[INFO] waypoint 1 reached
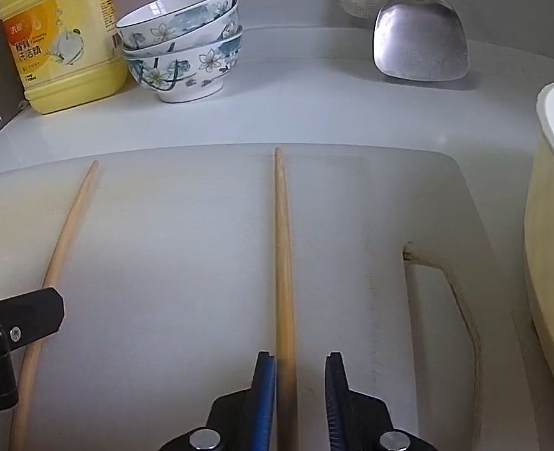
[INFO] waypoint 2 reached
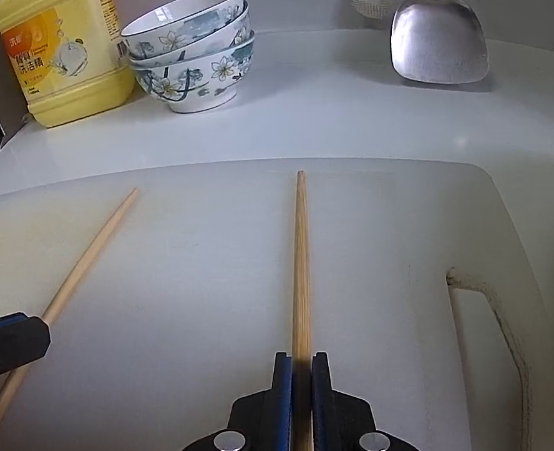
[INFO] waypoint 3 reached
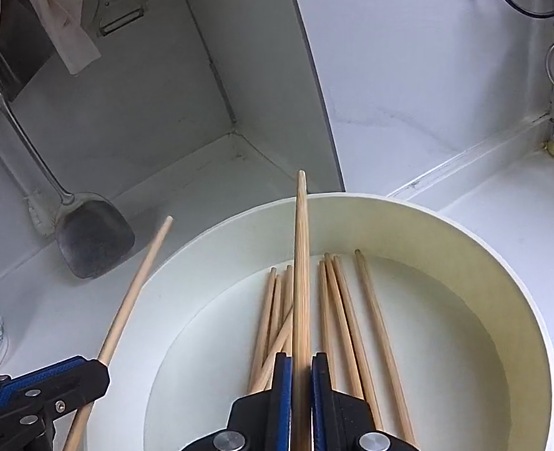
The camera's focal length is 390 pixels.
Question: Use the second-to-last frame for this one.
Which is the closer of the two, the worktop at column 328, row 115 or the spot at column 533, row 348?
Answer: spot at column 533, row 348

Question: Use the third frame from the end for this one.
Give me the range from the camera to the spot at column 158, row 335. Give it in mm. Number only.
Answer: 142

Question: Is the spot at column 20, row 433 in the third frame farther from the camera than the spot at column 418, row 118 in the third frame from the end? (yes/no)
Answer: No.

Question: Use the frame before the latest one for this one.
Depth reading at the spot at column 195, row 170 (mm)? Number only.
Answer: 235

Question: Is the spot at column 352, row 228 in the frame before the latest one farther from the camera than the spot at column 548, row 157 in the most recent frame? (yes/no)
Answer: No.

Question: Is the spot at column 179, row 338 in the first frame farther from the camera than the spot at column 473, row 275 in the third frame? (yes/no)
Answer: No.

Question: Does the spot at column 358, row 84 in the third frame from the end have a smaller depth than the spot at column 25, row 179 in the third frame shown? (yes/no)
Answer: Yes.

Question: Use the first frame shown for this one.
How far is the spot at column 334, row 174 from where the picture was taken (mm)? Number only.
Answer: 214

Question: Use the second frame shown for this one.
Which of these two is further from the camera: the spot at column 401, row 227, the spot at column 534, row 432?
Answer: spot at column 401, row 227

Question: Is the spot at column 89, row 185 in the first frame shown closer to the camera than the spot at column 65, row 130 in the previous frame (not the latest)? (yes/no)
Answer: Yes.

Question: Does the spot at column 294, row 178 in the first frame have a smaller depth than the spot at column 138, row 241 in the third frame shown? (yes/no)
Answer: Yes.

